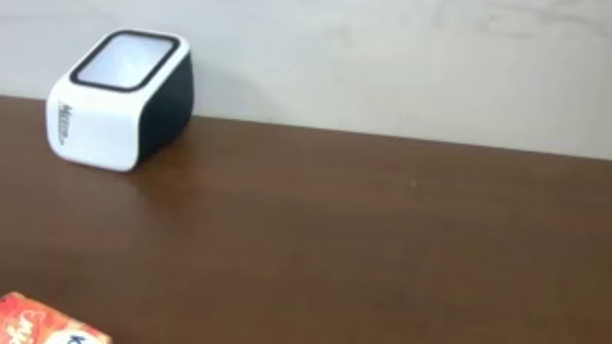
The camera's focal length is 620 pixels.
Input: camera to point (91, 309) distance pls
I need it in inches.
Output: 14.9 in
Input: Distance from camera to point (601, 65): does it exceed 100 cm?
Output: Nope
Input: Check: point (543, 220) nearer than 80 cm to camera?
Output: Yep
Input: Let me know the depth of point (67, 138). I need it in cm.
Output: 54.3 cm
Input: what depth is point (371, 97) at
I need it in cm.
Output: 61.2 cm
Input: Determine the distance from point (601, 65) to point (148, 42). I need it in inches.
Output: 16.5 in
